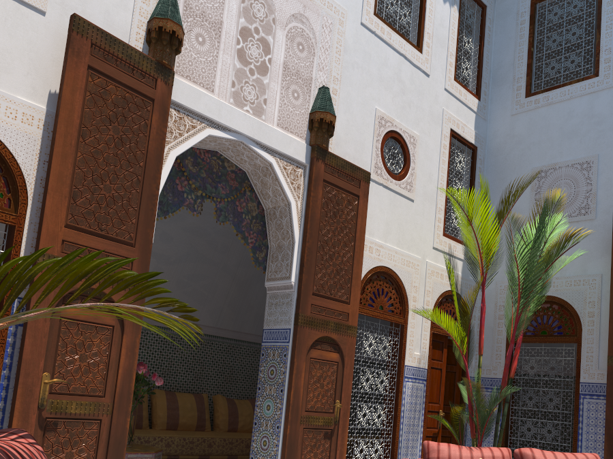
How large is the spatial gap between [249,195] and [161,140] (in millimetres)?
945

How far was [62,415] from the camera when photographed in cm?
263

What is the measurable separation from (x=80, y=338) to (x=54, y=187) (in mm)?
695

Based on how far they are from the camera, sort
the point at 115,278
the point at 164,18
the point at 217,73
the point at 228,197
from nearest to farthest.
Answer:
the point at 115,278 < the point at 164,18 < the point at 217,73 < the point at 228,197

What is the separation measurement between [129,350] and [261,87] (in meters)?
1.86

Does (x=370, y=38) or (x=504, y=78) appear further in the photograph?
(x=504, y=78)

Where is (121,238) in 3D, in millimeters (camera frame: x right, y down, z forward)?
(-912, 45, 2982)

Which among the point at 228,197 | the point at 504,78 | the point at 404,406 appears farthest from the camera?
the point at 504,78

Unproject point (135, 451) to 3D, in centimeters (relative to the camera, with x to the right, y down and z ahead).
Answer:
(-113, 144, 375)

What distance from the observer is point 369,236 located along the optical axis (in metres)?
4.47

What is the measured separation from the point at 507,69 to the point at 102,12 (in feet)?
13.3

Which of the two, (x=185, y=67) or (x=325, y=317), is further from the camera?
(x=325, y=317)

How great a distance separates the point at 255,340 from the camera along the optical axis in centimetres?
651

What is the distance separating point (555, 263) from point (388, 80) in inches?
75.1

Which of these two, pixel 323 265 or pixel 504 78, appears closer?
pixel 323 265

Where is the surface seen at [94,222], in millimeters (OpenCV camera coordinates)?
(-1006, -30, 2882)

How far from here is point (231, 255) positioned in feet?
21.2

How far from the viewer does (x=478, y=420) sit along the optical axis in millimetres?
3925

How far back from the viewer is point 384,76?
4836mm

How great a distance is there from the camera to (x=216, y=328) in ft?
20.2

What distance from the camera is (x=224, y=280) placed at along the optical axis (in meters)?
6.34

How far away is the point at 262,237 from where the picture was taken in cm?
411

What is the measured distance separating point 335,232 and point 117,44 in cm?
176
